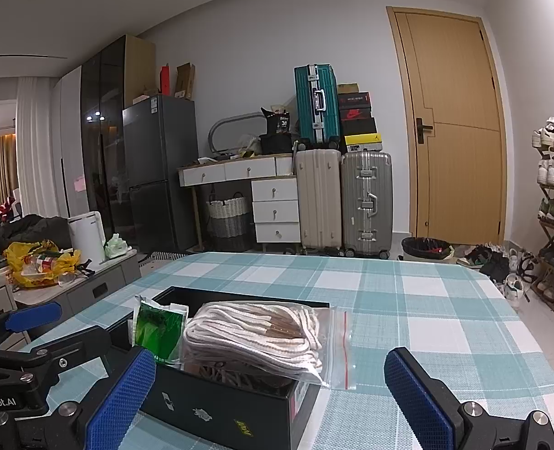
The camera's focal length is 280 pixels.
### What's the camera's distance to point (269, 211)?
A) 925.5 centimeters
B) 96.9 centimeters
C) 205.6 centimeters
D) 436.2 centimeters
C)

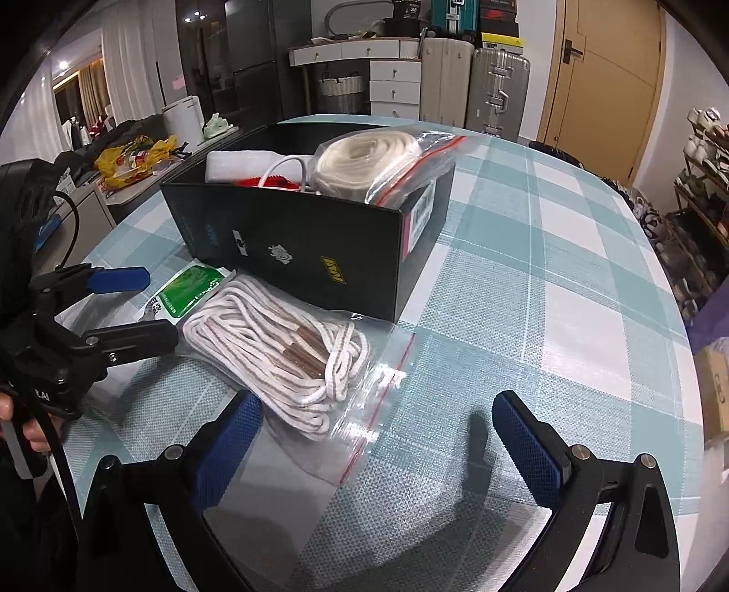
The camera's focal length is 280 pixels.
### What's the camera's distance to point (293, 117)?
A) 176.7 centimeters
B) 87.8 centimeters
A)

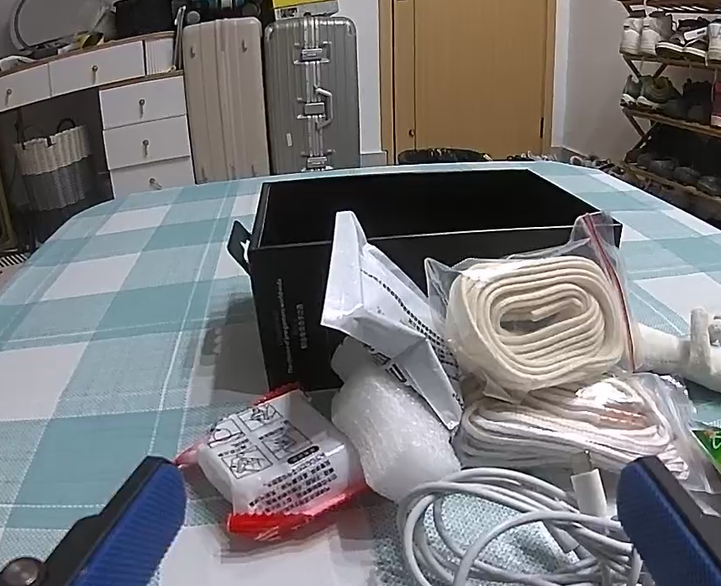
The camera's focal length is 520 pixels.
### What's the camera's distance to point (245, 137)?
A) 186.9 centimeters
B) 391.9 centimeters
A)

